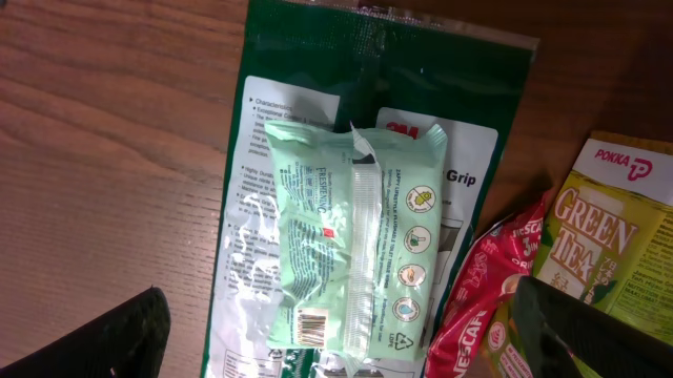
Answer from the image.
How far is the small light green pack at pixel (x=342, y=242) from where the picture was taken? A rough figure will do.
15cm
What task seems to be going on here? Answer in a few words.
Picking up or placing a tissue pack
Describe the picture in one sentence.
A light green tissue pack lies on a larger dark green 3M package on a wooden surface, with a red Nescafe sachet and a Pokka green tea carton to the right and dark gripper fingers at the bottom corners.
Need the camera-distance difference: the larger dark green pack at pixel (x=421, y=74) minus the green tea box at pixel (x=615, y=231). A rough figure will do.
3cm
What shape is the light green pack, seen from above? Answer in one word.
Rectangular
